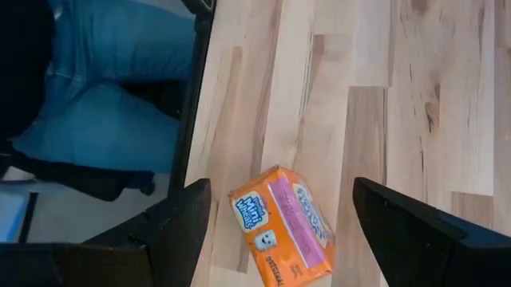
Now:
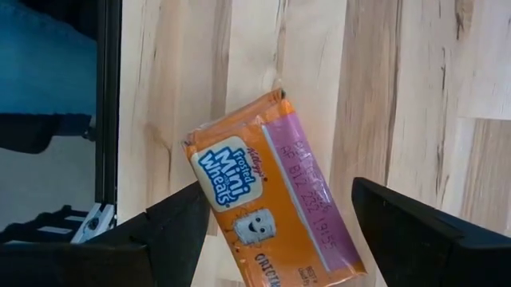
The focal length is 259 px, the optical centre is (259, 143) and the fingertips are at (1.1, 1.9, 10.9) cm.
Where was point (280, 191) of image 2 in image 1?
[277, 219]
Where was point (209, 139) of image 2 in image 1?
[241, 192]
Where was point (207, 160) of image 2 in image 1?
[240, 204]
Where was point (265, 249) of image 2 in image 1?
[271, 254]
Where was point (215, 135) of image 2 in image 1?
[244, 190]
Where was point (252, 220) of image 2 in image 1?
[263, 236]
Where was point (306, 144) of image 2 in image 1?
[292, 194]
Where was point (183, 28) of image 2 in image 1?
[235, 118]
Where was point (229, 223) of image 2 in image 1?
[251, 239]
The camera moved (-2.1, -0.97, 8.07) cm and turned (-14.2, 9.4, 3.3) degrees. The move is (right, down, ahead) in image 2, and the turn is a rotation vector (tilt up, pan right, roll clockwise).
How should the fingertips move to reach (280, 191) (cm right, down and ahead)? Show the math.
Match in image 1: (277, 219)
Lens distortion: small
With the camera's turn undone = (277, 219) rotated by (14.2, -9.4, -3.3) degrees = (237, 153)
Parallax in x = 237 − 280 = -43 px
Pixels from centre = 237 − 259 = -22 px
Depth = (focal length × move right − pixels from centre × move ahead) / parallax = (259 × (-2.1) − (-22) × 8.07) / (-43) = (-543.9 − (-177.54)) / (-43) = -366.36 / (-43) = 8.5 cm
Right of the camera = (x − centre x) × depth / focal length = (280 − 259) × 8.5 / 259 = 0.7 cm
Down from the camera = (y − centre y) × depth / focal length = (191 − 143) × 8.5 / 259 = 1.6 cm
From the fingertips = (right, down, depth) − fingertips = (0.7, 1.6, 8.5) − (1.1, 1.9, 10.9) = (-0.4, -0.3, -2.4) cm
Between the fingers? maybe
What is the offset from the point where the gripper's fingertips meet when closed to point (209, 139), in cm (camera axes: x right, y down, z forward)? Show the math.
Match in image 1: (241, 192)
Lens distortion: small, but the point shifts too little to triangulate reliably
Depth by eye ≈ 9.1 cm
Right of the camera = (x − centre x) × depth / focal length = (209 − 259) × 9.1 / 259 = -1.8 cm
Down from the camera = (y − centre y) × depth / focal length = (139 − 143) × 9.1 / 259 = -0.1 cm
From the fingertips = (right, down, depth) − fingertips = (-1.8, -0.1, 9.1) − (1.1, 1.9, 10.9) = (-2.9, -2.0, -1.8) cm
Between the fingers? no
